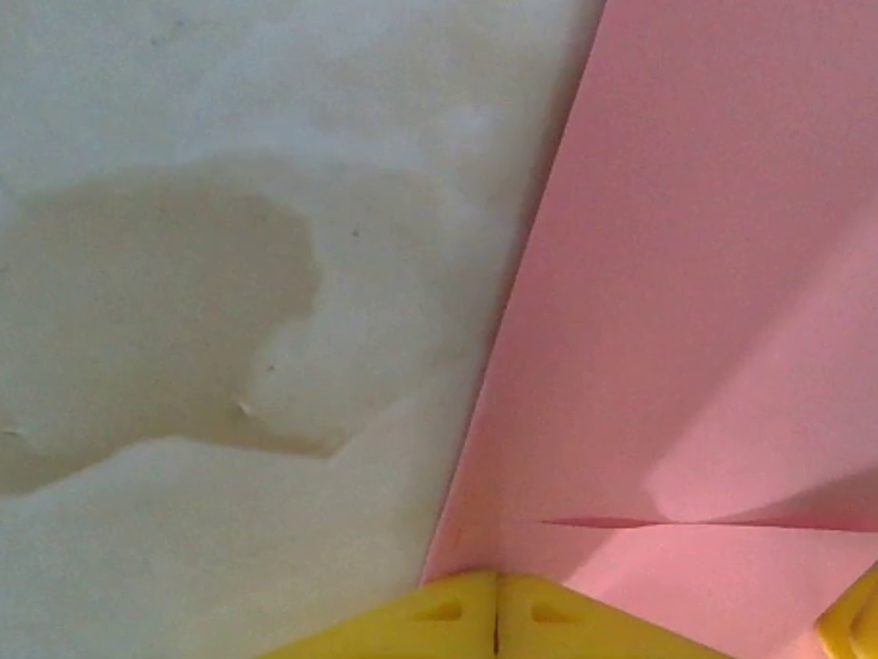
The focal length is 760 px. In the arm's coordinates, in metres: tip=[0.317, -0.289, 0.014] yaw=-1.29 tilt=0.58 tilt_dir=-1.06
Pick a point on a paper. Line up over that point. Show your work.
Paper: pixel (834, 60)
Going straight down, the gripper lands at: (494, 607)
Offset right in the picture: about 0.050 m
Offset up in the picture: about 0.066 m
Picture right, in the arm's axes = (cos(yaw), sin(yaw)) = (cos(-1.29), sin(-1.29)) = (0.277, -0.961)
Picture up, in the arm's axes = (-sin(yaw), cos(yaw)) = (0.961, 0.277)
Move = offset right * picture right + offset up * picture up = 0.050 * (0.277, -0.961) + 0.066 * (0.961, 0.277) = (0.077, -0.030) m
Target = tip + move = (0.317, -0.289) + (0.077, -0.030) = (0.394, -0.319) m
Length of the move = sqrt(0.077^2 + (-0.030)^2) = 0.083 m
Already lined up (within 0.02 m)? 0.083 >= 0.02, so no
